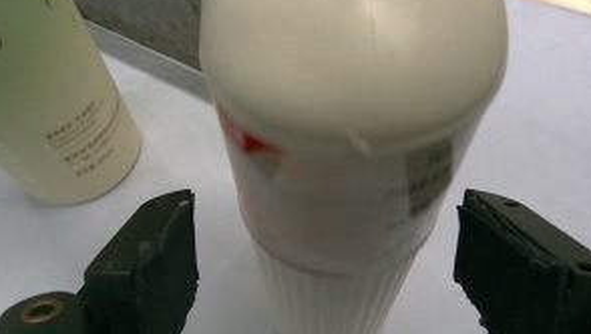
From where the picture was taken, point (501, 125) is about 0.280 m away.
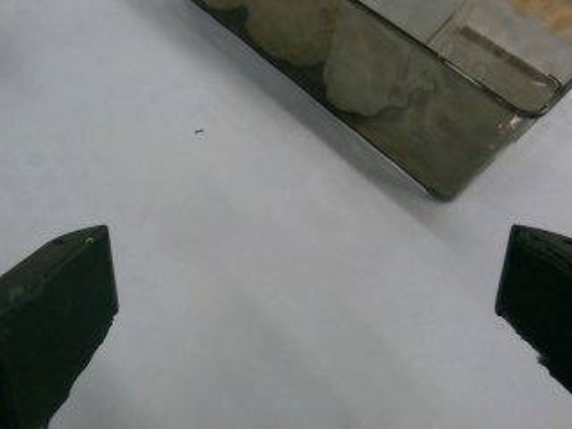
From where the picture was taken, point (185, 102) is about 0.247 m away.
